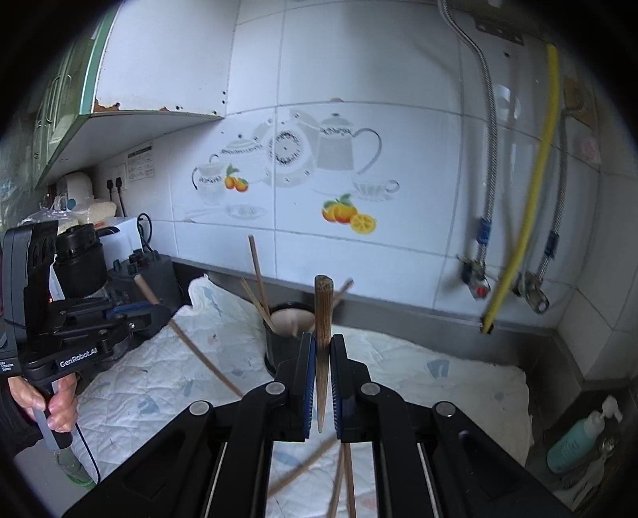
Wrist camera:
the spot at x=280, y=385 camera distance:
7.9 cm
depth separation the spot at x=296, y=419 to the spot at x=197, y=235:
49.5 cm
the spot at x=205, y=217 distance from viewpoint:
53.2 cm
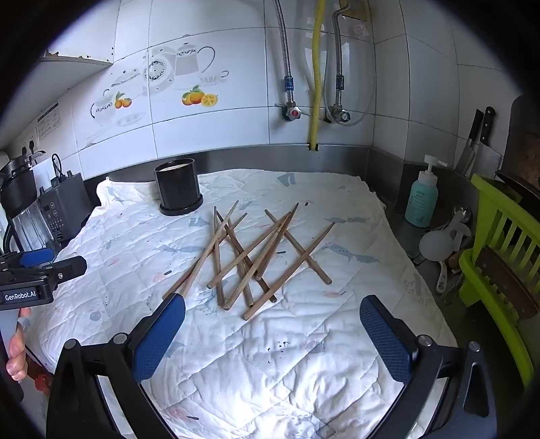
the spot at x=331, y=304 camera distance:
23.6 cm
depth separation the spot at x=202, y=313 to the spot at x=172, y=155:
29.0 cm
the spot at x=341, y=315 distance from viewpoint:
22.0 cm
